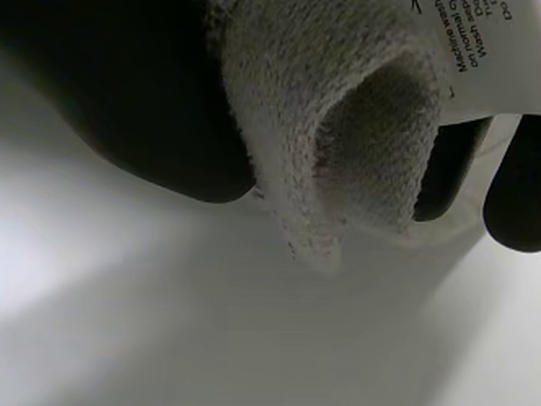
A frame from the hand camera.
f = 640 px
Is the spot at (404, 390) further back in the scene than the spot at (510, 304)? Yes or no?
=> no
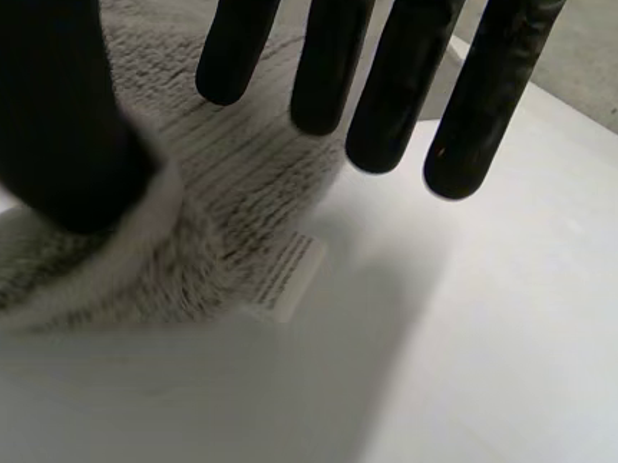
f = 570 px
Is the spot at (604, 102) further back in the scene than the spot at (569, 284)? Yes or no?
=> yes
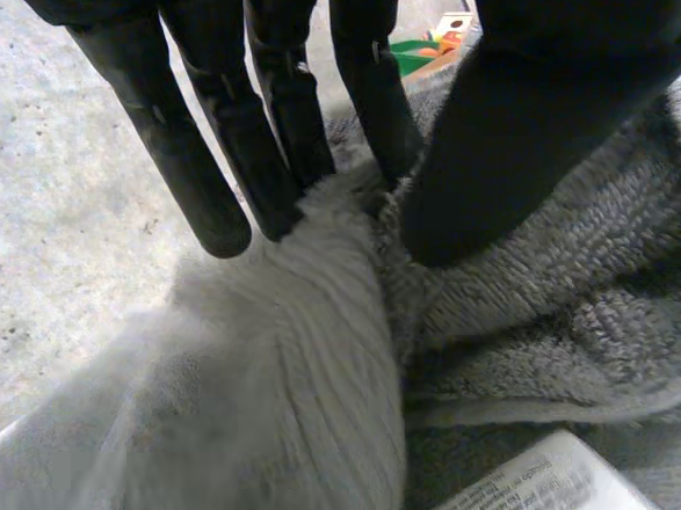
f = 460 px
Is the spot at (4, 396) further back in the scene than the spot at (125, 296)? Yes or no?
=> no
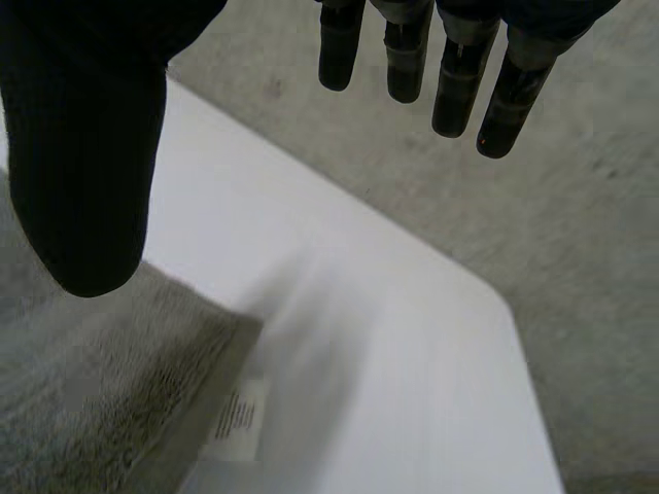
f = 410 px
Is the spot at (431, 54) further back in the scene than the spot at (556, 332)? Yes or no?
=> no
